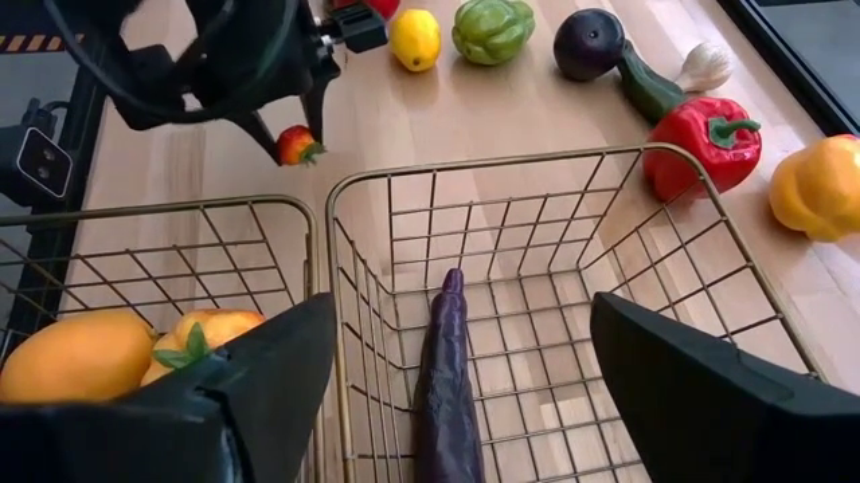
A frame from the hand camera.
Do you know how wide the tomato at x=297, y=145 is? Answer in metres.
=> Approximately 0.034 metres.
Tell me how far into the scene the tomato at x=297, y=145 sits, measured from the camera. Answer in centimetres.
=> Approximately 34.2 centimetres.
